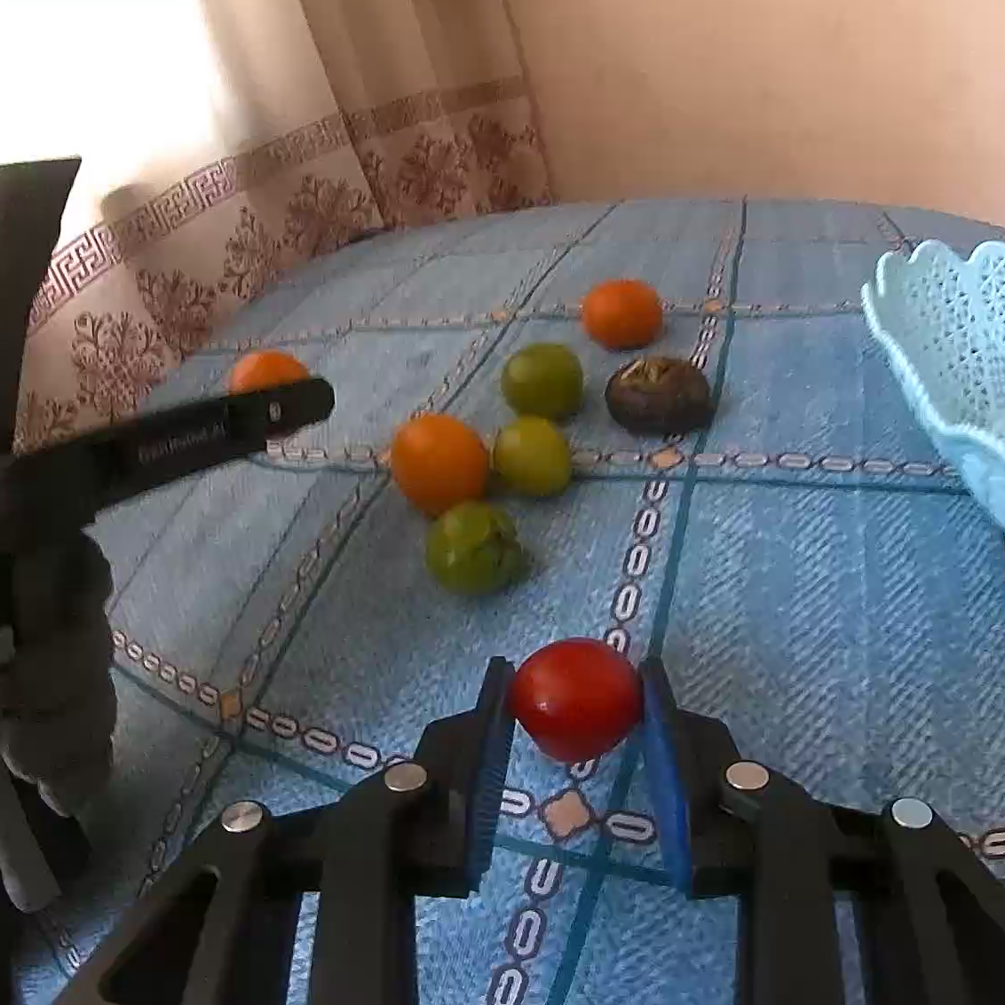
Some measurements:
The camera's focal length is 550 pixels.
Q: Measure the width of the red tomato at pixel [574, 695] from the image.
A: 2.6 cm.
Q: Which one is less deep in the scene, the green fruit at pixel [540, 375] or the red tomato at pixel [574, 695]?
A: The red tomato.
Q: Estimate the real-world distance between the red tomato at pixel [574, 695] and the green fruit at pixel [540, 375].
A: 14.6 cm.
